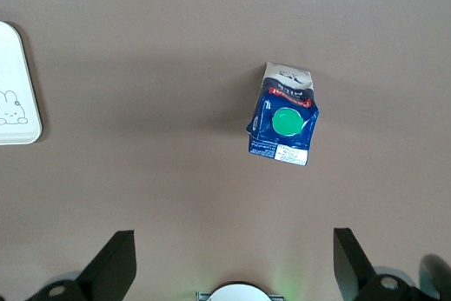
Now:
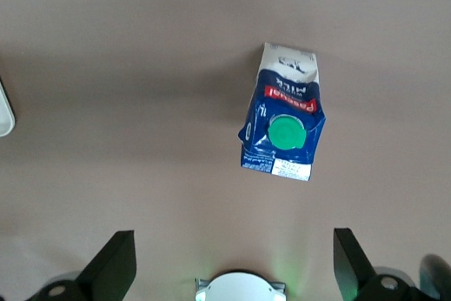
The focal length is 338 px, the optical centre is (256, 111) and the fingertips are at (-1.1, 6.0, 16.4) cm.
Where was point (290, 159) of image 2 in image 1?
[290, 145]
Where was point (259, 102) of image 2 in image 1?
[264, 97]
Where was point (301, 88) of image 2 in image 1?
[299, 92]
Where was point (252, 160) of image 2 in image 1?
[258, 146]
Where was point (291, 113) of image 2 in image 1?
[291, 106]
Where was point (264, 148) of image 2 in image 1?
[268, 135]
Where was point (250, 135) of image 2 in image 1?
[257, 125]
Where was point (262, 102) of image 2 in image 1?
[267, 98]
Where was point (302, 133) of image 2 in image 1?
[300, 122]
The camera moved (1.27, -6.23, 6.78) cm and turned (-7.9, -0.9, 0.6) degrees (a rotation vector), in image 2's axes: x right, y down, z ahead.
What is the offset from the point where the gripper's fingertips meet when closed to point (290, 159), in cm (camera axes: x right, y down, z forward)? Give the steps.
In image 1: (290, 145)
Lens distortion: small
Corrected for the turn = (290, 145) rotated by (7.9, 0.9, -0.6) degrees = (295, 98)
Disparity in y = 98 - 159 = -61 px
Pixels from centre = 98 - 111 = -13 px
Depth = (focal length · move down - pixels from centre · move ahead) / disparity = (338 · (-6.23) - (-13) · 6.78) / (-61) = (-2105.74 - (-88.14)) / (-61) = -2017.6 / (-61) = 33.1 cm
Right of the camera = (x - centre x) · depth / focal length = (290 - 256) · 33.1 / 338 = 3.3 cm
Down from the camera = (y - centre y) · depth / focal length = (159 - 111) · 33.1 / 338 = 4.7 cm
From the fingertips = (right, down, depth) - fingertips = (3.3, 4.7, 33.1) - (-1.1, 6.0, 16.4) = (4.4, -1.3, 16.7) cm
Is that point where the fingertips would close? no
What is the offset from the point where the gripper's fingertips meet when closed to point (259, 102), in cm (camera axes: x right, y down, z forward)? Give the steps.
In image 1: (264, 97)
Lens distortion: small
Corrected for the turn = (264, 97) rotated by (7.9, 0.9, -0.6) degrees = (269, 50)
Disparity in y = 50 - 102 = -52 px
Pixels from centre = 50 - 111 = -61 px
Depth = (focal length · move down - pixels from centre · move ahead) / disparity = (338 · (-6.23) - (-61) · 6.78) / (-52) = (-2105.74 - (-413.58)) / (-52) = -1692.16 / (-52) = 32.5 cm
Right of the camera = (x - centre x) · depth / focal length = (259 - 256) · 32.5 / 338 = 0.3 cm
Down from the camera = (y - centre y) · depth / focal length = (102 - 111) · 32.5 / 338 = -0.9 cm
From the fingertips = (right, down, depth) - fingertips = (0.3, -0.9, 32.5) - (-1.1, 6.0, 16.4) = (1.4, -6.9, 16.1) cm
Is that point where the fingertips would close? no
